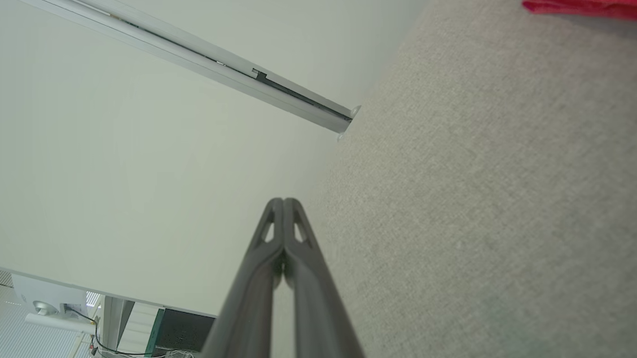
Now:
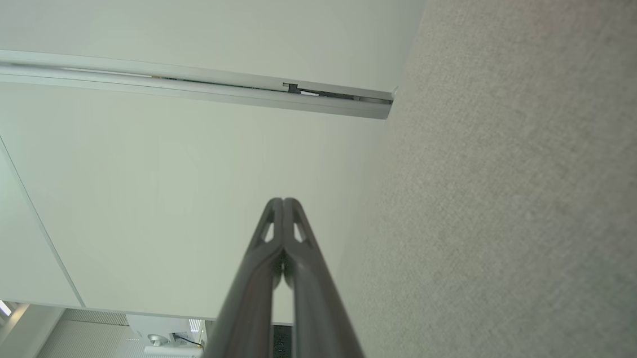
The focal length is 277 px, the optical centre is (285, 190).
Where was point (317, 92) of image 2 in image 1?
[284, 89]
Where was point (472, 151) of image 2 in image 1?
[421, 177]
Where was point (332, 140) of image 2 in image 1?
[287, 140]
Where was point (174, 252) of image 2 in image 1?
[87, 215]
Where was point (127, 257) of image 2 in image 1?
[27, 209]
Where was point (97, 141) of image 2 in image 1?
[23, 67]
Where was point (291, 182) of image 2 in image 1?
[236, 171]
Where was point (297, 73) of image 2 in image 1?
[269, 63]
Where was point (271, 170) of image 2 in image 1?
[219, 153]
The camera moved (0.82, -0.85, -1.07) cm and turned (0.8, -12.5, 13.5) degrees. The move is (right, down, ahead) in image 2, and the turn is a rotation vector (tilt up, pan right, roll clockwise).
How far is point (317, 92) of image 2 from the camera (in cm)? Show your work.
Match in image 1: (284, 89)
Lens distortion: small
With the camera's turn undone = (284, 89) rotated by (-0.8, 12.5, -13.5) degrees = (321, 88)
Shift in x = 321 - 317 = 4 px, too small to triangulate
Depth by eye: about 66.0 cm
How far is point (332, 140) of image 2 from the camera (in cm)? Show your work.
Match in image 1: (287, 140)
Lens distortion: small
With the camera's turn undone = (287, 140) rotated by (-0.8, 12.5, -13.5) degrees = (336, 137)
Shift in x = 336 - 332 = 4 px, too small to triangulate
Depth by eye: about 71.3 cm
